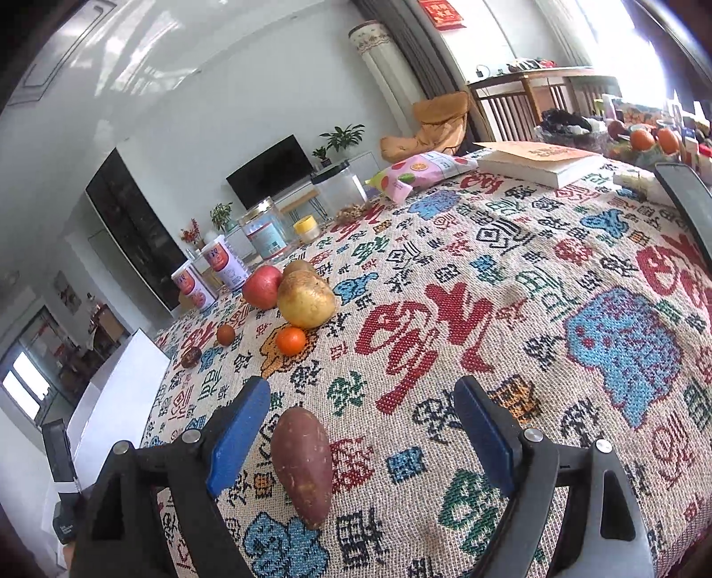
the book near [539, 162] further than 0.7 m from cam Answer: no
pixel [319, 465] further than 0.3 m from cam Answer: no
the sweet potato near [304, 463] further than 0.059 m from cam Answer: yes
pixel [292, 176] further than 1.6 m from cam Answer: yes
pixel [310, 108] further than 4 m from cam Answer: no
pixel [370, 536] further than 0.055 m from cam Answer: yes
